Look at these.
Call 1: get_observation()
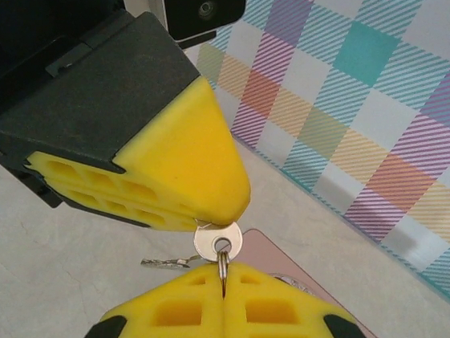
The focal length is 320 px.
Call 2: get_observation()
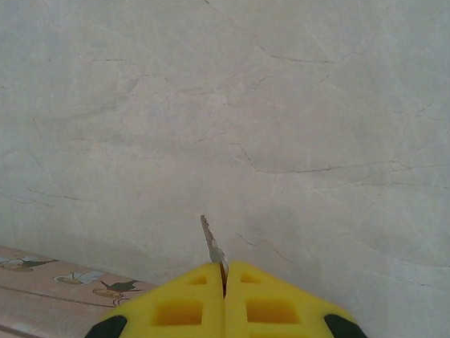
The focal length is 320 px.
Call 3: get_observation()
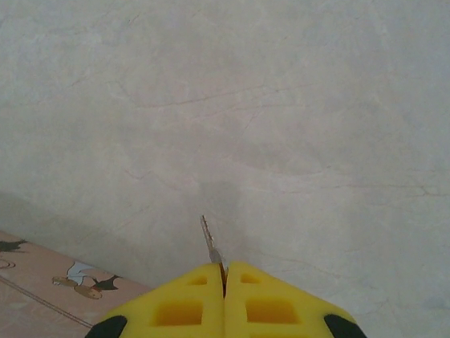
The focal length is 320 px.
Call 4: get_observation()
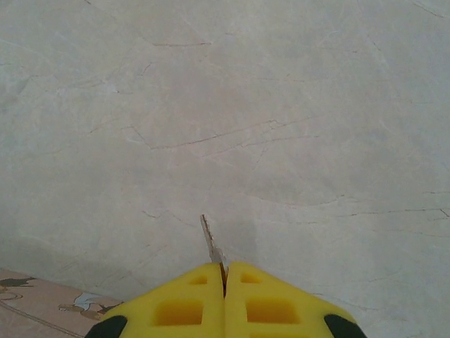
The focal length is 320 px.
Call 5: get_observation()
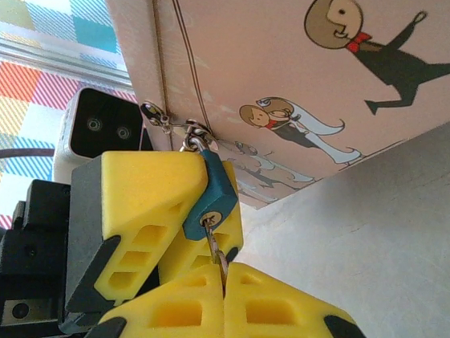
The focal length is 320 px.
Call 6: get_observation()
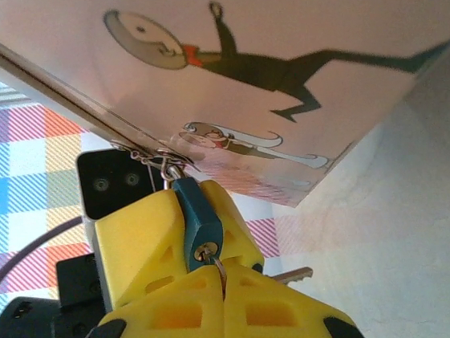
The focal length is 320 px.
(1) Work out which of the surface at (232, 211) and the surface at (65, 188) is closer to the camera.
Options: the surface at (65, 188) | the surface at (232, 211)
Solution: the surface at (232, 211)
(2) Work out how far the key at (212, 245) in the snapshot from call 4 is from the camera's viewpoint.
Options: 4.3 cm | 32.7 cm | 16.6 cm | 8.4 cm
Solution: 16.6 cm
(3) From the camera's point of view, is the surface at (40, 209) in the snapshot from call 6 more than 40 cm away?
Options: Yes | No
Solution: Yes
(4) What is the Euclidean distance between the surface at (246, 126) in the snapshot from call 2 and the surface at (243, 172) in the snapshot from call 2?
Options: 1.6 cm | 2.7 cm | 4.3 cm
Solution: 2.7 cm
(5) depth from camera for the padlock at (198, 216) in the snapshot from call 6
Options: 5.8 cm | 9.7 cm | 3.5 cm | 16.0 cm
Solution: 9.7 cm
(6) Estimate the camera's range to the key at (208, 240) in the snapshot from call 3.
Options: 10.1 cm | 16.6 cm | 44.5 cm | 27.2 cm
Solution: 16.6 cm
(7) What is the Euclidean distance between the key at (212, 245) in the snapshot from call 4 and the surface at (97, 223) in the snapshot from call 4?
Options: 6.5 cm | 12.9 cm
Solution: 6.5 cm
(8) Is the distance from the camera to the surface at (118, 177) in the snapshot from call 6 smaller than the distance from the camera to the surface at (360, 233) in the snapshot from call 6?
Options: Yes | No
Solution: Yes
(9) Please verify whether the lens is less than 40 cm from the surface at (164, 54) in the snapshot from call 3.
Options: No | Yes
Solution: Yes
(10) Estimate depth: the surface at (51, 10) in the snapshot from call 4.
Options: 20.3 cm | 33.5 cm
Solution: 20.3 cm
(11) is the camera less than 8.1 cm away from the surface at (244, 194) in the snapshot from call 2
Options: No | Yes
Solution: No
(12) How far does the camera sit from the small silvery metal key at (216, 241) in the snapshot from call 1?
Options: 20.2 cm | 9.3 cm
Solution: 9.3 cm
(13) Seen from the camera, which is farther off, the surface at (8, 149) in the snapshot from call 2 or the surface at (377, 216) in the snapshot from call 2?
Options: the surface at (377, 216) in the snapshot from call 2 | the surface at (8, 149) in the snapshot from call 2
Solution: the surface at (8, 149) in the snapshot from call 2
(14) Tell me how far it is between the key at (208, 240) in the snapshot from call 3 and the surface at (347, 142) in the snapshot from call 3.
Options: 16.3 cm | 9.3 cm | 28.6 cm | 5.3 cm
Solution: 9.3 cm
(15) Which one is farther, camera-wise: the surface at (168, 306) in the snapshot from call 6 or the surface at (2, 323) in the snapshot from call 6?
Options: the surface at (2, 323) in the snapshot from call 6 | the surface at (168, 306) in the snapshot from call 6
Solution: the surface at (2, 323) in the snapshot from call 6
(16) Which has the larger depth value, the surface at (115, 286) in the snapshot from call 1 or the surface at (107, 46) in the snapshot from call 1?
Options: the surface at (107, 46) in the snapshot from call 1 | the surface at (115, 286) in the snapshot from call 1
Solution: the surface at (115, 286) in the snapshot from call 1
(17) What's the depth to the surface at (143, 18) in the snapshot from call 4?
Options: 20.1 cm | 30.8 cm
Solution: 20.1 cm
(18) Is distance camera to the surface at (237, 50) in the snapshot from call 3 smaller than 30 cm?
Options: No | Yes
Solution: Yes
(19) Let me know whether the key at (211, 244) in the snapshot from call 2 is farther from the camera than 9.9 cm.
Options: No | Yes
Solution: Yes
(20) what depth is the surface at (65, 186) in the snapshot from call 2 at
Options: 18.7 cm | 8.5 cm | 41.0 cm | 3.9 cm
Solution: 18.7 cm
